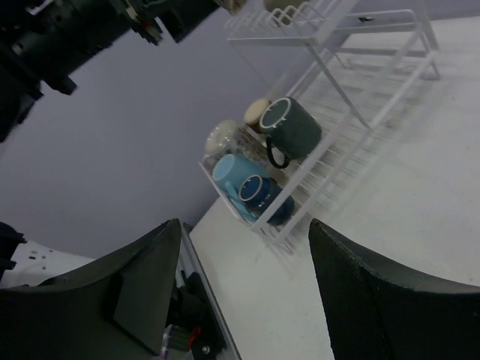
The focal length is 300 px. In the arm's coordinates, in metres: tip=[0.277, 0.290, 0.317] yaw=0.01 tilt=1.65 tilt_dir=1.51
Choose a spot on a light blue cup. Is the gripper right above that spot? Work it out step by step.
Light blue cup: at (234, 169)
Going straight down, the gripper lands at: (439, 355)
Offset right in the image ≈ -0.164 m
Offset up in the image ≈ 0.292 m
Image right, in the arm's axes = (cos(yaw), sin(yaw)) = (cos(0.01), sin(0.01)) = (1.000, 0.010)
Image up, in the arm's axes = (-sin(yaw), cos(yaw)) = (-0.010, 1.000)
Move = offset right × image right + offset up × image up = -0.164 × (1.000, 0.010) + 0.292 × (-0.010, 1.000) = (-0.167, 0.290) m
Goal = tip + move = (0.277, 0.290) + (-0.167, 0.290) = (0.110, 0.580) m
Distance to move = √((-0.167)² + 0.290²) = 0.335 m
Lined up (within 0.02 m)? 0.335 ≥ 0.02, so no
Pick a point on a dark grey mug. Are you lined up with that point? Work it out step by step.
Dark grey mug: at (292, 130)
Going straight down, the gripper lands at: (439, 355)
Offset right in the image ≈ -0.060 m
Offset up in the image ≈ 0.345 m
Image right, in the arm's axes = (cos(yaw), sin(yaw)) = (cos(0.01), sin(0.01)) = (1.000, 0.010)
Image up, in the arm's axes = (-sin(yaw), cos(yaw)) = (-0.010, 1.000)
Move = offset right × image right + offset up × image up = -0.060 × (1.000, 0.010) + 0.345 × (-0.010, 1.000) = (-0.063, 0.344) m
Goal = tip + move = (0.277, 0.290) + (-0.063, 0.344) = (0.214, 0.634) m
Distance to move = √((-0.063)² + 0.344²) = 0.350 m
Lined up (within 0.02 m)? 0.350 ≥ 0.02, so no
